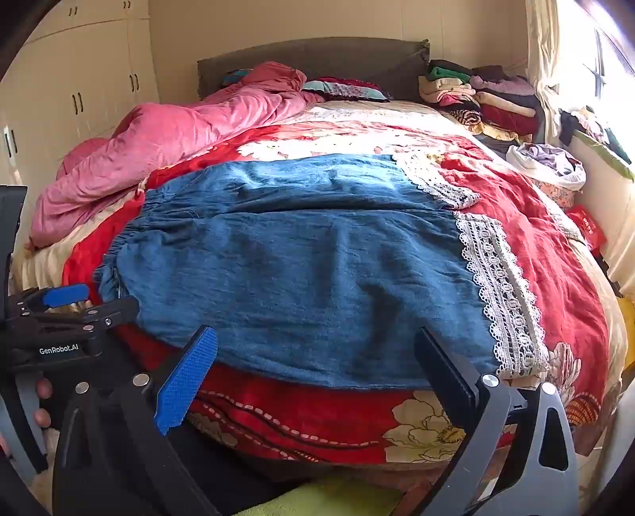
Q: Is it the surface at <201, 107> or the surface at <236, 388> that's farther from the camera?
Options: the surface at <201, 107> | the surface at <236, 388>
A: the surface at <201, 107>
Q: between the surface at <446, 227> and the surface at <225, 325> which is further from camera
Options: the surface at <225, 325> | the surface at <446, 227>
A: the surface at <446, 227>
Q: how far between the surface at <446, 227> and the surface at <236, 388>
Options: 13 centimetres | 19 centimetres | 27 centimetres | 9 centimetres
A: 27 centimetres
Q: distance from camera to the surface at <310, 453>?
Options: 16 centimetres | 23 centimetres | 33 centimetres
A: 16 centimetres
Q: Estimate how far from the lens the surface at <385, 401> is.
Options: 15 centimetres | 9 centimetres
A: 15 centimetres
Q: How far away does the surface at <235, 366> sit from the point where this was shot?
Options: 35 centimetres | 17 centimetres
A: 17 centimetres
